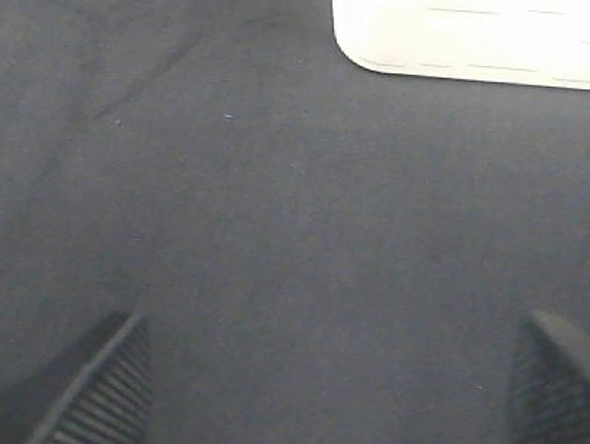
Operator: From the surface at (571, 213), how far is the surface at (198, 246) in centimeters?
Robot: 18.9 cm
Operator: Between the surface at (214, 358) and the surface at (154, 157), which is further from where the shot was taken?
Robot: The surface at (154, 157).
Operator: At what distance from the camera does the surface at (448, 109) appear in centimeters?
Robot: About 40.1 cm from the camera.
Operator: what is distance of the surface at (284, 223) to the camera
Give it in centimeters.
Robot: The depth is 36.8 cm.
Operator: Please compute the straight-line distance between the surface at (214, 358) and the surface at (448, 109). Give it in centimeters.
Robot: My estimate is 18.5 cm.
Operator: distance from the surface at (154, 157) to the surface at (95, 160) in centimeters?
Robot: My estimate is 3.0 cm.
